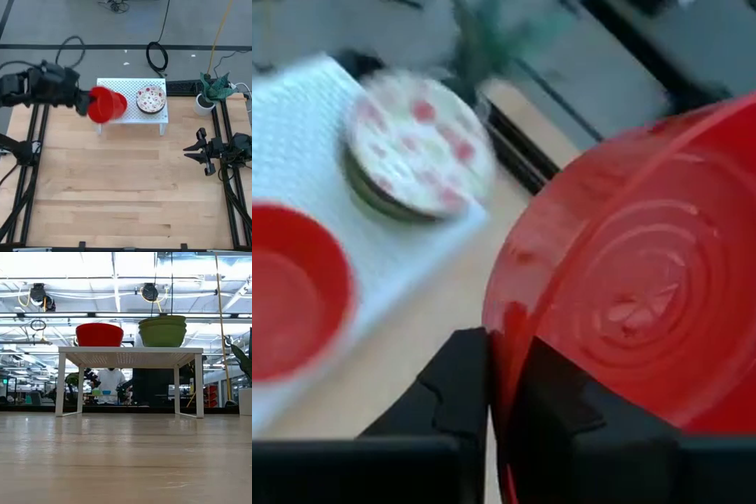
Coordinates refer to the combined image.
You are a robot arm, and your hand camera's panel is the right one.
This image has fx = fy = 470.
> Is the red bowl seen at <725, 263> beyond where the jaws end up after a 2 inches advance along their pointing direction?
no
> sideways and vertical correction to aim the gripper at the red bowl seen at <725, 263>? A rough figure will do.
3 inches to the right, 0 inches up
